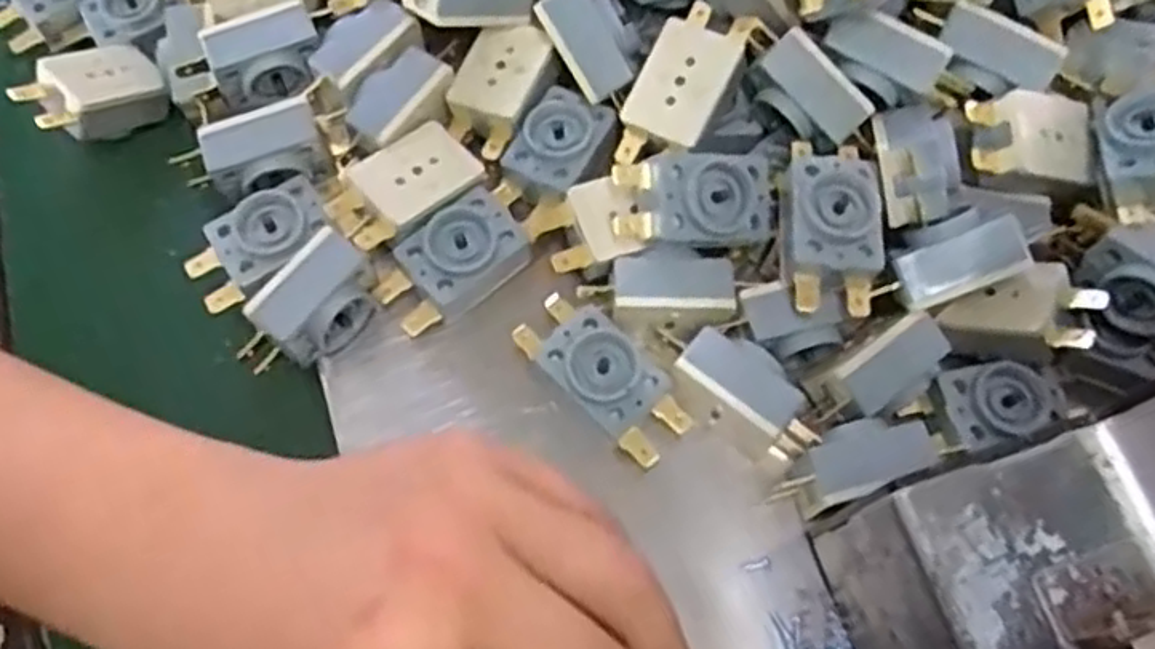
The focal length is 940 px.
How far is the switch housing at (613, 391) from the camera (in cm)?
28.8
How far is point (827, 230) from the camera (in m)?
0.274
